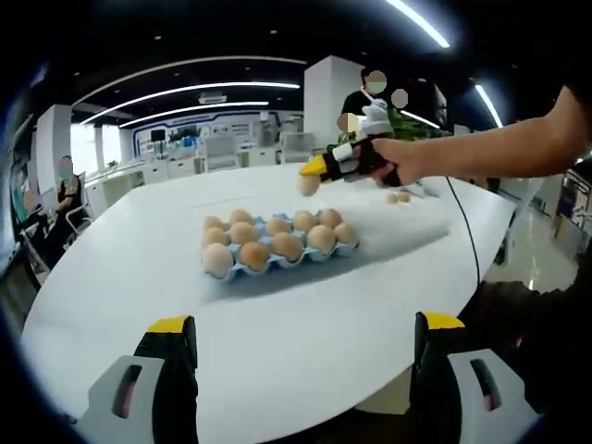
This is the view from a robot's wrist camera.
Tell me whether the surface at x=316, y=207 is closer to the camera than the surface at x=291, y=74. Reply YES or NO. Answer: YES.
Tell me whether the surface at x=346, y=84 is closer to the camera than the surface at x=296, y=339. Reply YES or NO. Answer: NO.
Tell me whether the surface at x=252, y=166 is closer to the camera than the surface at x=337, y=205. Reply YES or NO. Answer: NO.
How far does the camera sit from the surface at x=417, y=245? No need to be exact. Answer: About 0.34 m.
